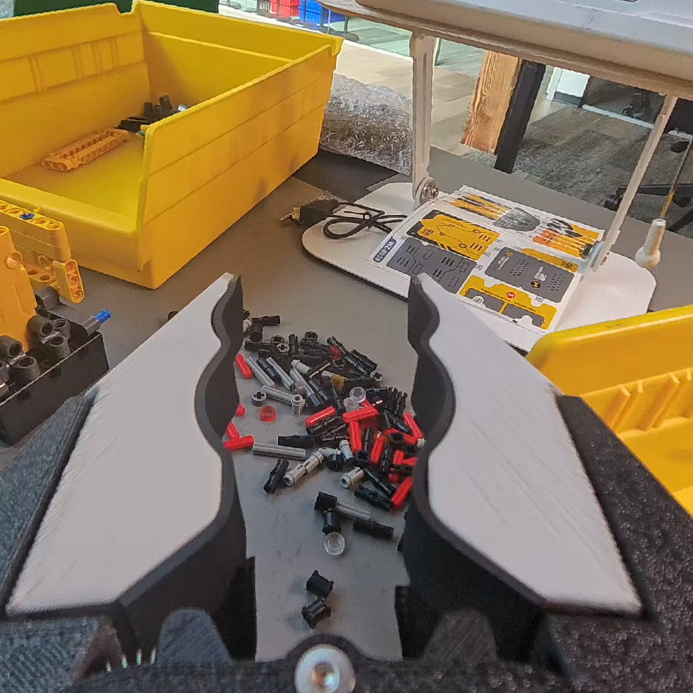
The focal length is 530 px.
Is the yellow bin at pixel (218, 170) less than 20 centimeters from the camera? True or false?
False
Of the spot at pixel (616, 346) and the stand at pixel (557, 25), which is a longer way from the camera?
stand at pixel (557, 25)
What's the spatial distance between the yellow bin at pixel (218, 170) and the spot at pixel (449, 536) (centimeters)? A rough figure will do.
31
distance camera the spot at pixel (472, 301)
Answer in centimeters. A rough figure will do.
34
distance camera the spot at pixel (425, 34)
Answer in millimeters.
299
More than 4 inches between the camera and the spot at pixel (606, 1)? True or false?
True
